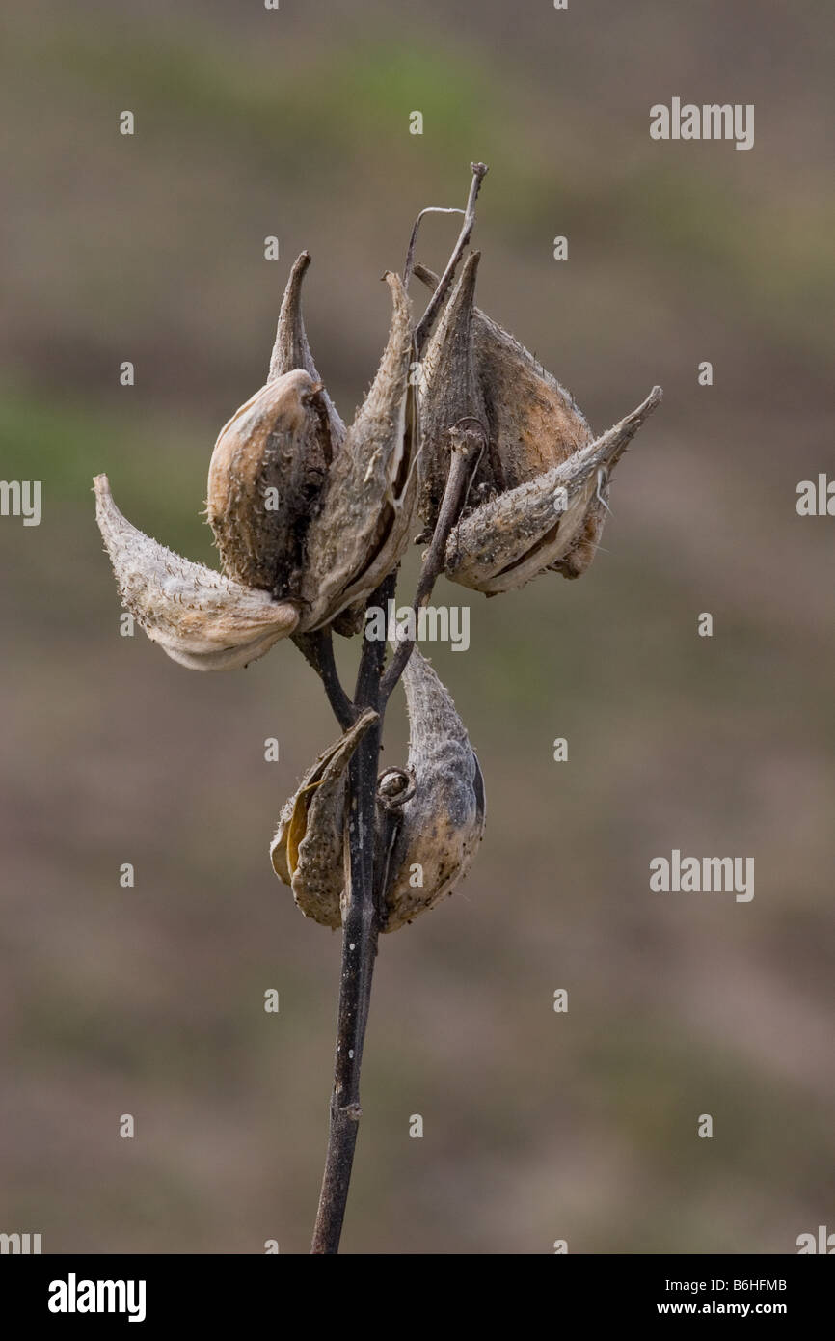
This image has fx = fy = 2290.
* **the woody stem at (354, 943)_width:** 0.8 cm
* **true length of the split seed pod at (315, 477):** 9.1 cm
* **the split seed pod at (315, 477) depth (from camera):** 57.6 cm
